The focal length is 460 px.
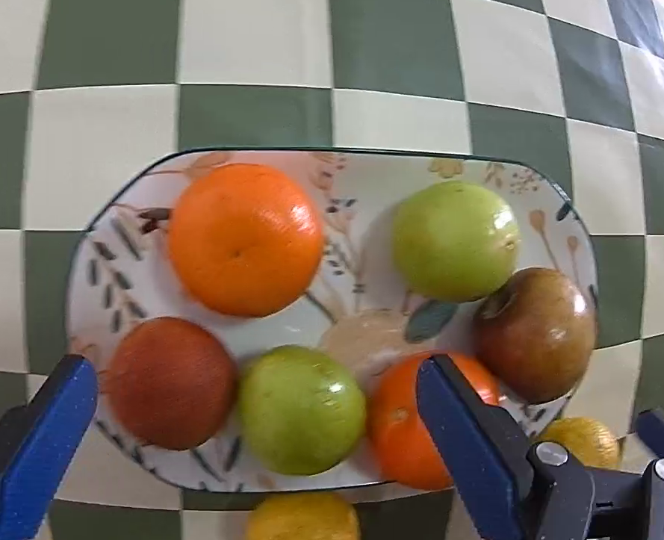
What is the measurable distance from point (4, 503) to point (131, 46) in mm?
215

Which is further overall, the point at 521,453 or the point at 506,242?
the point at 506,242

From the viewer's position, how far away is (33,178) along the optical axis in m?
0.189

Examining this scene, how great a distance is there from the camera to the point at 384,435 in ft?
0.618

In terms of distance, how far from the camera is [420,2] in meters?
0.233

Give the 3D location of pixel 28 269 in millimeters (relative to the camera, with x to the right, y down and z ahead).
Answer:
(-149, 2, 190)

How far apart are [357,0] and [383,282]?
15.5 centimetres

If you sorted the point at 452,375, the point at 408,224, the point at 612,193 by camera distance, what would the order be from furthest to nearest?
the point at 612,193 → the point at 408,224 → the point at 452,375

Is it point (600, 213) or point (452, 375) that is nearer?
point (452, 375)

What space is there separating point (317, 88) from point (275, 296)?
0.114 meters

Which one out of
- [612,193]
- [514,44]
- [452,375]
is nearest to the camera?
[452,375]

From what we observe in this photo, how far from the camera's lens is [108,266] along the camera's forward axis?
182mm

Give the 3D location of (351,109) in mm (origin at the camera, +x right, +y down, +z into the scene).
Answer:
(12, -82, 225)

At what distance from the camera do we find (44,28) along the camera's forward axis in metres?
0.184

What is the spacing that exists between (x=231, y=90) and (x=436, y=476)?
203 millimetres

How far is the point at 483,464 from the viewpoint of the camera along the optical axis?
0.088m

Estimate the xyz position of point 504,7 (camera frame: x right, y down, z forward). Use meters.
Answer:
(0.119, -0.164, 0.247)

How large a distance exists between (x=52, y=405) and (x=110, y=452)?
14.3 cm

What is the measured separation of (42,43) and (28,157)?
6.5 cm

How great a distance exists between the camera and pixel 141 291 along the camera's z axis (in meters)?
0.195

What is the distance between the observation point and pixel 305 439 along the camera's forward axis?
0.553 feet

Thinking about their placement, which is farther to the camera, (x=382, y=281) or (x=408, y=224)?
(x=382, y=281)

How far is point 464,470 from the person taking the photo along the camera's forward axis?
3.79 inches
